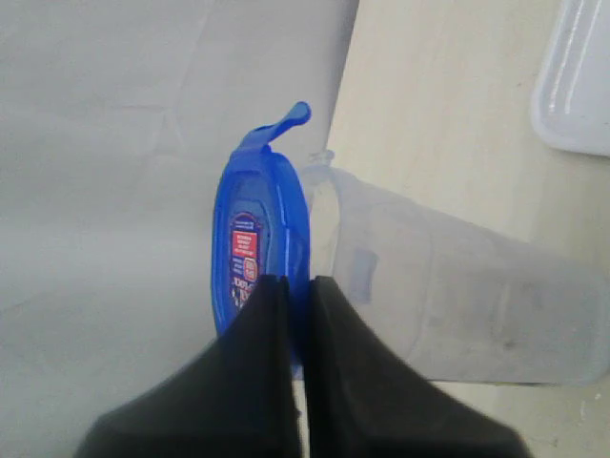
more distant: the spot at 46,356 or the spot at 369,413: the spot at 46,356
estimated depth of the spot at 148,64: 47.1 centimeters
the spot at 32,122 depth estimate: 43.9 centimeters
